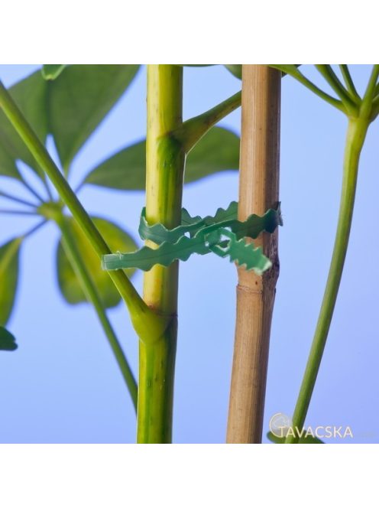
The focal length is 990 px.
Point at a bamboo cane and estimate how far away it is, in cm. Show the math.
Location: (251, 282)
Opposite edges: (245, 441), (260, 65)
Size in the image = sqrt((260 - 245)**2 + (441 - 65)**2) = 376 px
Actual size ~ 10.1 cm
Distance from the camera = focal length * actual size / size in the image = 990 * 10.1 / 376 = 26.6 cm
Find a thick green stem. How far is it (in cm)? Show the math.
Location: (162, 276)
Opposite edges: (156, 441), (168, 65)
Size in the image = sqrt((168 - 156)**2 + (441 - 65)**2) = 376 px
Actual size ~ 10.1 cm
Distance from the camera = focal length * actual size / size in the image = 990 * 10.1 / 376 = 26.6 cm
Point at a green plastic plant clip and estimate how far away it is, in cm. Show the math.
Location: (201, 241)
Opposite edges: (103, 256), (282, 223)
Size in the image = sqrt((282 - 103)**2 + (256 - 223)**2) = 182 px
Actual size ~ 4.8 cm
Distance from the camera = focal length * actual size / size in the image = 990 * 4.8 / 182 = 26.1 cm
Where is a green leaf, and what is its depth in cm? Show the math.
Location: (196, 162)
Opposite edges: (85, 180), (238, 148)
Size in the image = sqrt((238 - 85)**2 + (180 - 148)**2) = 156 px
Actual size ~ 4.9 cm
Distance from the camera = focal length * actual size / size in the image = 990 * 4.9 / 156 = 31.1 cm
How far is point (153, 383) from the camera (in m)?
0.269
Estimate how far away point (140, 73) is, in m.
0.293
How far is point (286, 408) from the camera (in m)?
0.302
